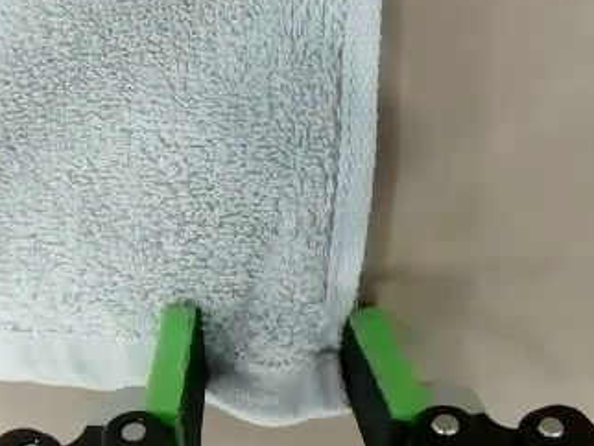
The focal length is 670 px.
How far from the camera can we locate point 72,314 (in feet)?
0.524

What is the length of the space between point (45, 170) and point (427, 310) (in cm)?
9.3

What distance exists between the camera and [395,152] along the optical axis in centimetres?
13.7

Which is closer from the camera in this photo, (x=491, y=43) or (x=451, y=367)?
(x=491, y=43)

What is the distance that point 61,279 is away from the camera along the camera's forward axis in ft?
0.511

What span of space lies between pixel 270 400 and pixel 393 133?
71mm

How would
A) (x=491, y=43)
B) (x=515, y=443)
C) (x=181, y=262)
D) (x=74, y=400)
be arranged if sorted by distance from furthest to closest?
(x=74, y=400) → (x=181, y=262) → (x=491, y=43) → (x=515, y=443)

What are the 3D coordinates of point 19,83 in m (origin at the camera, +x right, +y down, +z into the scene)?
(-0.061, -0.030, 0.136)

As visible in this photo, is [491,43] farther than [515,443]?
Yes

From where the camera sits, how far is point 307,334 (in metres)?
0.153

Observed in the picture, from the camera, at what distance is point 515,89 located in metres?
0.130

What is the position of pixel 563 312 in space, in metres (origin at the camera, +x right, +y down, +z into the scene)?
(0.063, 0.022, 0.151)

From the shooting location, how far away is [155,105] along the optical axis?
0.136 m

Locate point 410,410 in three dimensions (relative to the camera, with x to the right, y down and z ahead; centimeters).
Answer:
(2.0, 3.3, 11.3)

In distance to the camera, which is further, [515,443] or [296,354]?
[296,354]

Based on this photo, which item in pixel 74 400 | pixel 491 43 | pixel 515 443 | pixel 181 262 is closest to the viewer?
pixel 515 443

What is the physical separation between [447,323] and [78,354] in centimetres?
9.3

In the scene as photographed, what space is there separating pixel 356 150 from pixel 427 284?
0.118ft

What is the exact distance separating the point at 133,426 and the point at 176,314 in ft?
0.138

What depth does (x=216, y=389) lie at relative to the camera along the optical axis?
0.160 meters

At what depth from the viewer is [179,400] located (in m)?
0.120

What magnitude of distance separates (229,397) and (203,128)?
66 millimetres

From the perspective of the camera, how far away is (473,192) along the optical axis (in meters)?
0.140
